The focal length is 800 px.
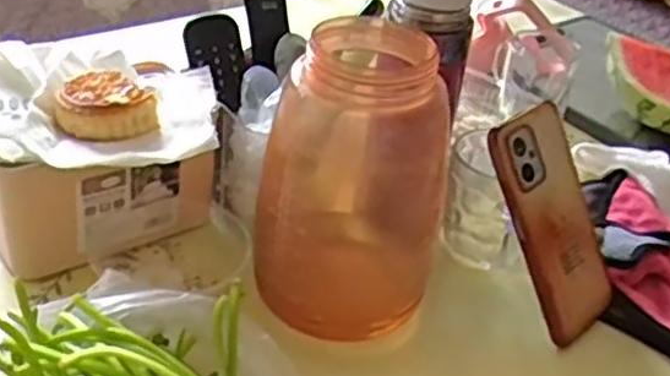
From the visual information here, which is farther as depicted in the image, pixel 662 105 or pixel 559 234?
pixel 662 105

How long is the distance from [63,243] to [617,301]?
40.4cm

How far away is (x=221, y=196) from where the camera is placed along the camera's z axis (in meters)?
0.63

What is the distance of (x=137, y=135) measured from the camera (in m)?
0.54

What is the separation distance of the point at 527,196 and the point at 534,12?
363 millimetres

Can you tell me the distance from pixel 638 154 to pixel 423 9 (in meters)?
0.32

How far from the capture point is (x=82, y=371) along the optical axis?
38.0cm

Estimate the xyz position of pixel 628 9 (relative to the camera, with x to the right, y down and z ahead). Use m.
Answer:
(0.504, -0.307, 1.374)

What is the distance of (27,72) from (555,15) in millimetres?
819

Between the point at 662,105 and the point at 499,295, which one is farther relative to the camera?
the point at 662,105

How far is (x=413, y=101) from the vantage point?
46.7cm

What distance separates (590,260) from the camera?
1.884 feet

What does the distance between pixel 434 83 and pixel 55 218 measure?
0.879 ft

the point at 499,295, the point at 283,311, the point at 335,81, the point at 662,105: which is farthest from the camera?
the point at 662,105

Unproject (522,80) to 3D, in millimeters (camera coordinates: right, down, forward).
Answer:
(199, -115, 849)

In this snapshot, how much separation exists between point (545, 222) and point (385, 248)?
0.12m

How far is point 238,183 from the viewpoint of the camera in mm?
598

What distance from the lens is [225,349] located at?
467 mm

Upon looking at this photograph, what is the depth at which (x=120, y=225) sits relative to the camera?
1.941 ft

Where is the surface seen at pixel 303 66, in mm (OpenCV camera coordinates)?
(-19, -72, 474)

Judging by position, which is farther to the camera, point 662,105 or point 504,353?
point 662,105

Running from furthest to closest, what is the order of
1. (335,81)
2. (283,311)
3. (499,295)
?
(499,295) → (283,311) → (335,81)

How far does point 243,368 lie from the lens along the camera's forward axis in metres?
0.47
